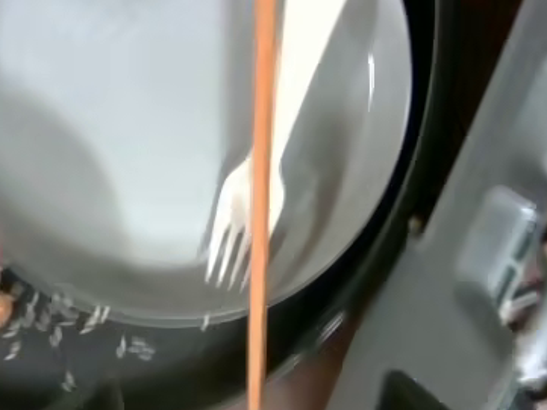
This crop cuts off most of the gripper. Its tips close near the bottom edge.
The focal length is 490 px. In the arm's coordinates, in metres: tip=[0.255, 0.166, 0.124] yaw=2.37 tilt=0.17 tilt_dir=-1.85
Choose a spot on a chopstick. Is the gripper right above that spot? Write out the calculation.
Chopstick: pixel (261, 170)
Where the gripper would land: (263, 228)
Error right in the picture: about -0.002 m
Error up in the picture: about 0.025 m
Picture right, in the arm's axes = (cos(yaw), sin(yaw)) = (cos(2.37), sin(2.37)) = (-0.717, 0.697)
Picture up, in the arm's axes = (-sin(yaw), cos(yaw)) = (-0.697, -0.717)
Move = error right * picture right + error up * picture up = -0.002 * (-0.717, 0.697) + 0.025 * (-0.697, -0.717) = (-0.016, -0.019) m
Goal = tip + move = (0.255, 0.166) + (-0.016, -0.019) = (0.239, 0.147) m
Distance to move = sqrt((-0.016)^2 + (-0.019)^2) = 0.025 m
Lined up (within 0.02 m)? 0.025 >= 0.02, so no
